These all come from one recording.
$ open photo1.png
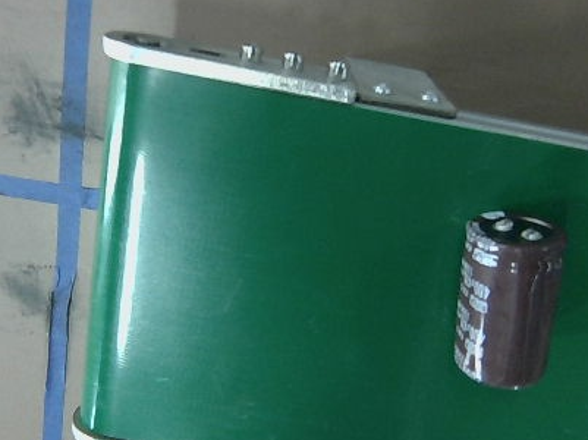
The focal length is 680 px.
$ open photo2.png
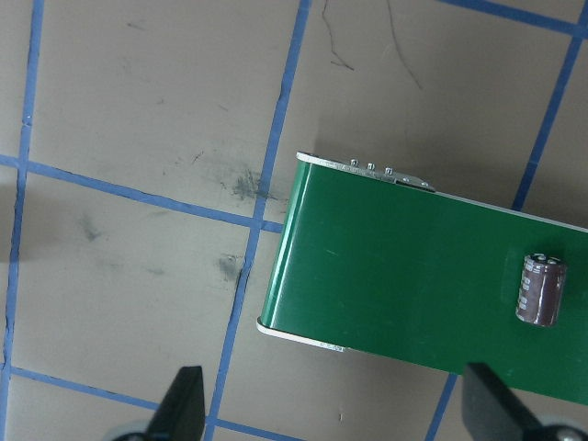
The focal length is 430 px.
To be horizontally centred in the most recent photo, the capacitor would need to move left.
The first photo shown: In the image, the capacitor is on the right.
